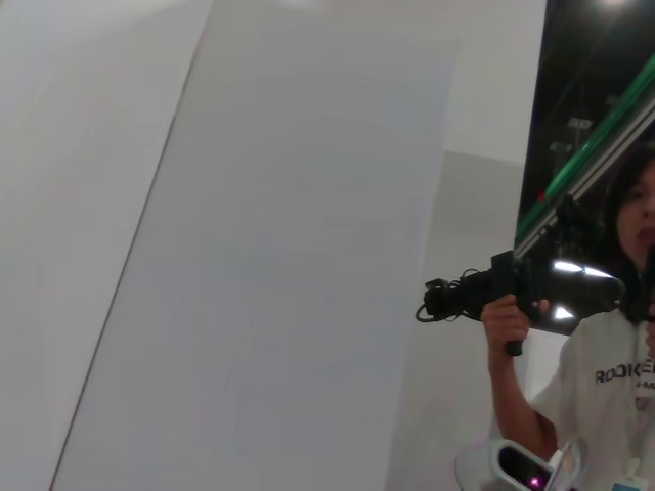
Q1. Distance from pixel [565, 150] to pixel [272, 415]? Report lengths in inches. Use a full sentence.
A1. The distance of pixel [272, 415] from pixel [565, 150] is about 226.3in.

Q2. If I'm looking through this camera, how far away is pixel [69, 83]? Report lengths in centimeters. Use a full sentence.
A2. The camera sees pixel [69, 83] at a depth of 61.7cm.

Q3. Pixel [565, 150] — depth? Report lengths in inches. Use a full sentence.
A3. From where the picture was taken, pixel [565, 150] is about 232.4in away.

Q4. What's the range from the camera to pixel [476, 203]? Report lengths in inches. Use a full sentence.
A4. Measured from the camera, pixel [476, 203] is 80.2in away.

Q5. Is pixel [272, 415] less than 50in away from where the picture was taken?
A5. yes

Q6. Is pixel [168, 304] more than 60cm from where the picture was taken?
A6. yes

